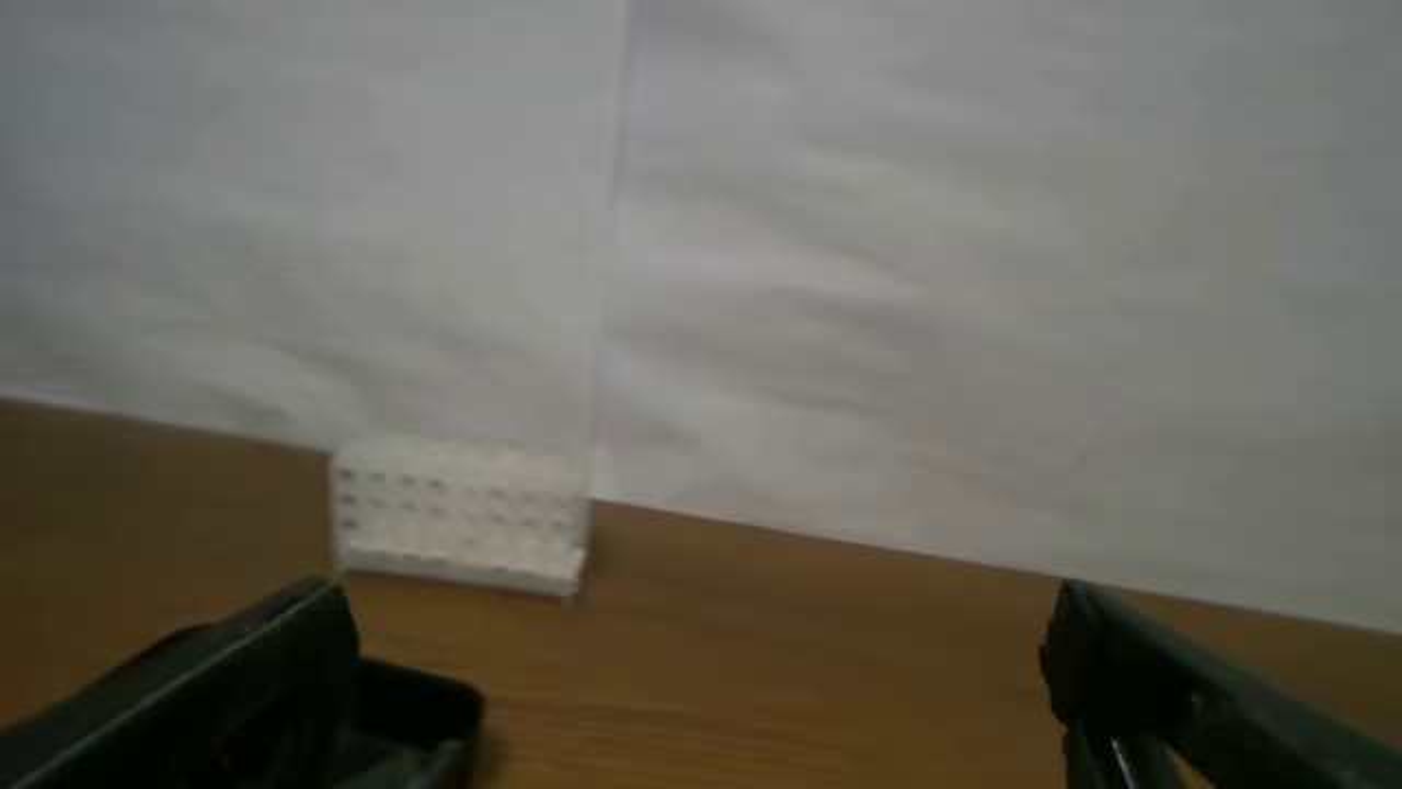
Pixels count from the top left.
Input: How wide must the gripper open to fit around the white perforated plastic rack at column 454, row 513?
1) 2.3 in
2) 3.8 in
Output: 2
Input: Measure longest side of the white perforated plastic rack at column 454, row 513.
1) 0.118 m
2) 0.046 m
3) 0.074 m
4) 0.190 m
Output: 4
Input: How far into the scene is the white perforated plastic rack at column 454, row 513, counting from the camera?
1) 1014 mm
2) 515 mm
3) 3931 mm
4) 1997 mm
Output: 2
